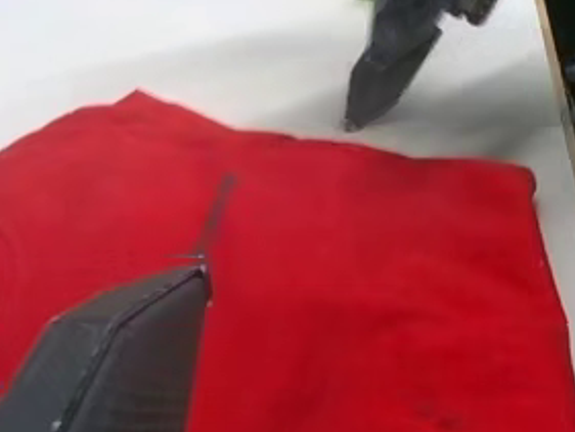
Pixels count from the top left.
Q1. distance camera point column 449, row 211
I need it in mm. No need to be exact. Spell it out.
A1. Two hundred ninety-five millimetres

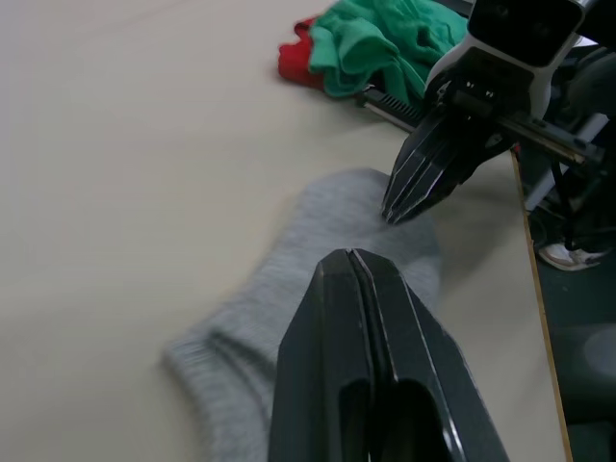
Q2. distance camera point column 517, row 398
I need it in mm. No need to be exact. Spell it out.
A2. One hundred sixty-eight millimetres

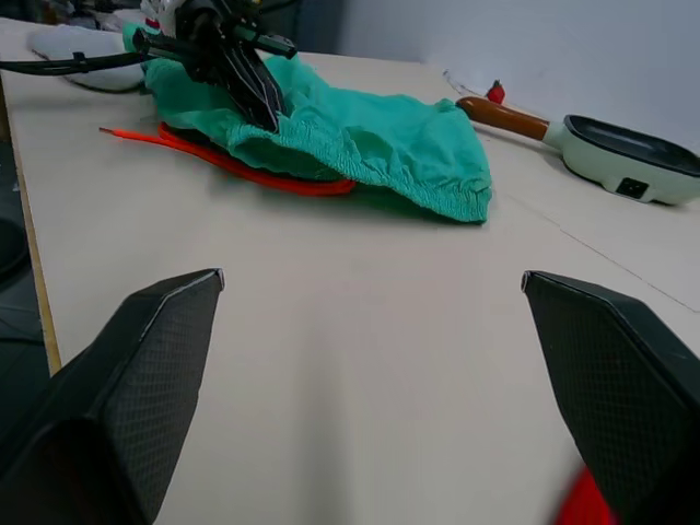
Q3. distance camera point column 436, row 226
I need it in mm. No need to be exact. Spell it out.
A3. Three hundred twenty-seven millimetres

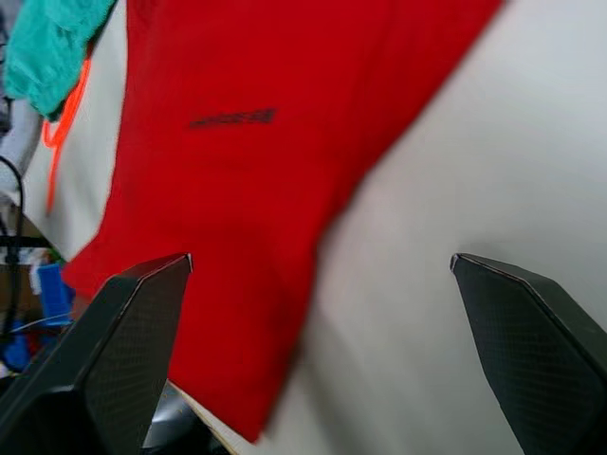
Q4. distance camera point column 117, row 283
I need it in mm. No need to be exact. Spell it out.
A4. Seventy-two millimetres

